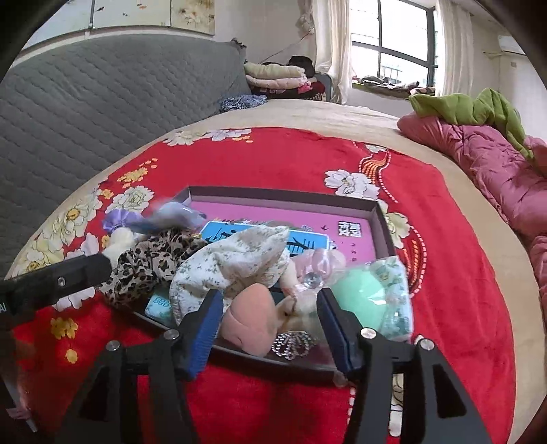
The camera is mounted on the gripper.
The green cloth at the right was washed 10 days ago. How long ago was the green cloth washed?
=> 10 days ago
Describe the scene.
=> An open box filled with mixed soft items and plastic packaging sits on a bed with a floral cover. Black gripper parts show in the foreground, and folded clothes, curtains and a window are in the background.
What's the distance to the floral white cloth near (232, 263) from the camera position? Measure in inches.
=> The depth is 5.2 in.
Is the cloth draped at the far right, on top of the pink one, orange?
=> No, the cloth on top of the pink one is green.
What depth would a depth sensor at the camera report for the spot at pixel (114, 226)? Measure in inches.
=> The camera is 7.6 in from the spot at pixel (114, 226).
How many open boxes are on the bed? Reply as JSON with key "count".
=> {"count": 1}
